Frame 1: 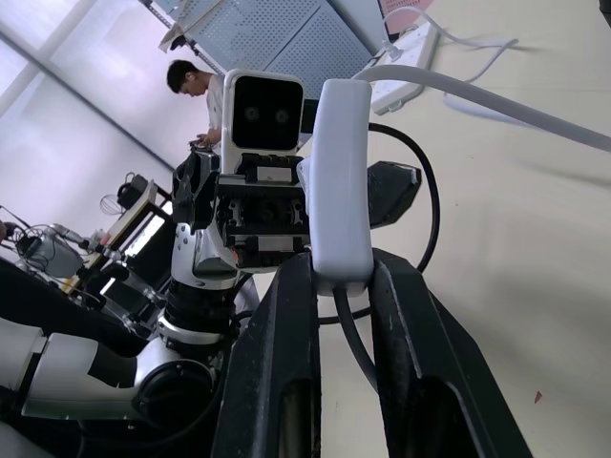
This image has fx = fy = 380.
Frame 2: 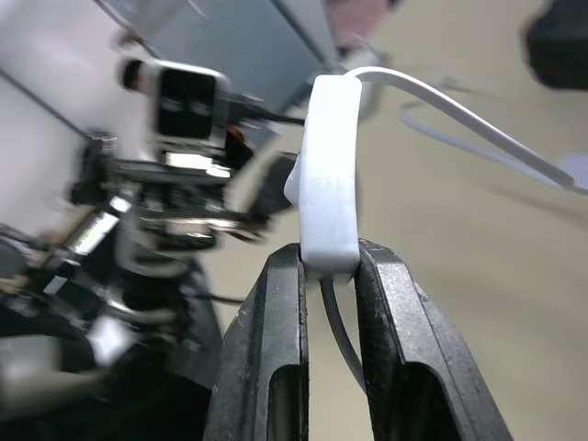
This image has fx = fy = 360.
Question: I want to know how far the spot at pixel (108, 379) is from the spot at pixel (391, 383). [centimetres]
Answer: 37.3 cm

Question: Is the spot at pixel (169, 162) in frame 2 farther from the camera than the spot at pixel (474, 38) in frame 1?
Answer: no

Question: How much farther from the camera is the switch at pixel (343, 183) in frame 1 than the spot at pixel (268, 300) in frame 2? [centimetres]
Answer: 2.5 cm

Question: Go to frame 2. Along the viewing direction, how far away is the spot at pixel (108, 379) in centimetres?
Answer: 35.3 cm

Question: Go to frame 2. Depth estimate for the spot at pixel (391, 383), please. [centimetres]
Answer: 6.2 cm

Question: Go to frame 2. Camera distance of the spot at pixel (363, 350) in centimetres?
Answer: 7.6 cm

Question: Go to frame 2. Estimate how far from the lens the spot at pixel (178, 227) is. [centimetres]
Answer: 20.4 cm

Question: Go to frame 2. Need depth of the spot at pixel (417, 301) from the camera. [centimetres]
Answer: 6.8 cm

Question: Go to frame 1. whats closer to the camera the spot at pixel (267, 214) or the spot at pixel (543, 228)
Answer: the spot at pixel (267, 214)

